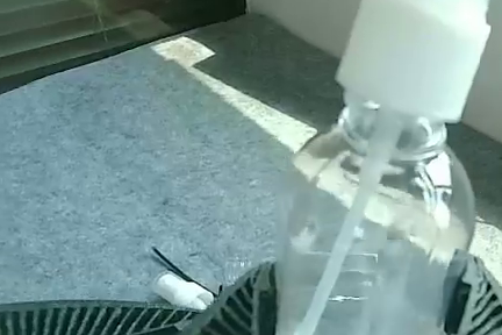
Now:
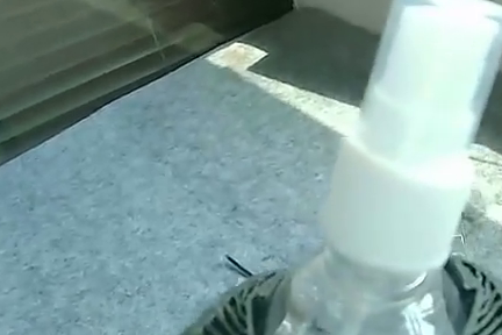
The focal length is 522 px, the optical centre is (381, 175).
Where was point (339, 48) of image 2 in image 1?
[286, 59]
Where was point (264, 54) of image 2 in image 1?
[211, 53]
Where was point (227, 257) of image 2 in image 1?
[153, 249]
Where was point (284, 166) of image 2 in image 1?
[219, 167]
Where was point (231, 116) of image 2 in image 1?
[171, 110]
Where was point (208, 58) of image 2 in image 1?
[153, 48]
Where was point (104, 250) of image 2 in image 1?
[23, 228]
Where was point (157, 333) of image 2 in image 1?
hidden
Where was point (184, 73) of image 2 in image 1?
[125, 58]
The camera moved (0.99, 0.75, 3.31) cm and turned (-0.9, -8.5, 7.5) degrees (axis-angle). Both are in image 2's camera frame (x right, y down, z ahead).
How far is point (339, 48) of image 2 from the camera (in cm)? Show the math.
Match in image 1: (286, 59)
Lens distortion: small
Corrected for the turn = (286, 59) rotated by (0.9, 8.5, -7.5) degrees = (349, 61)
Parallax in y = 61 - 48 = 13 px
Pixels from centre = 61 - 175 = -114 px
Depth = (focal length * move down - pixels from centre * move ahead) / parallax = (522 * 0.75 - (-114) * 3.31) / 13 = (391.5 - (-377.34)) / 13 = 768.84 / 13 = 59.1 cm
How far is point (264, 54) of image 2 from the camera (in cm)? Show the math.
Match in image 1: (211, 53)
Lens distortion: small
Corrected for the turn = (211, 53) rotated by (0.9, 8.5, -7.5) degrees = (278, 67)
Parallax in x = 278 - 264 = 14 px
Pixels from centre = 278 - 381 = -103 px
Depth = (focal length * move right - pixels from centre * move ahead) / parallax = (522 * 0.99 - (-103) * 3.31) / 14 = (516.78 - (-340.93)) / 14 = 857.71 / 14 = 61.3 cm
